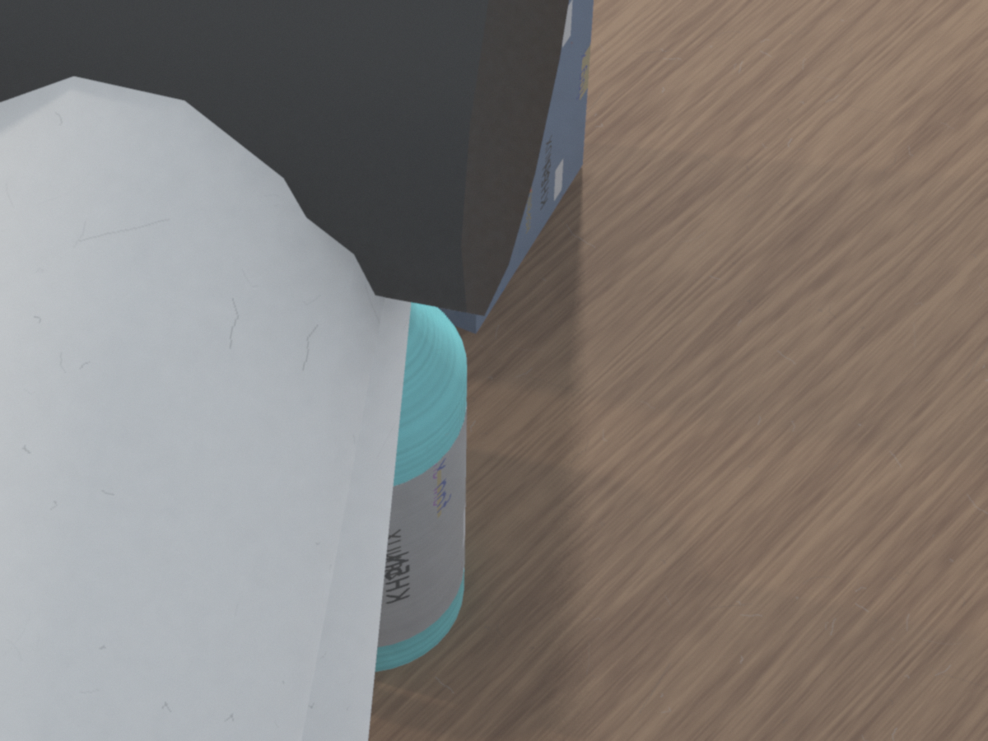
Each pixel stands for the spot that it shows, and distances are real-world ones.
- Any idea how far point [535, 233] is from point [530, 55]?
- 0.480 m
- point [426, 384] further from lens than point [204, 76]
(yes/no)
- Yes
- Next, the distance between point [61, 47] and point [720, 40].
- 0.622 m
- What's the z-distance of point [434, 303] from the camera?
- 0.419 m
- Give me the range from the camera to point [720, 40].
- 0.987 m
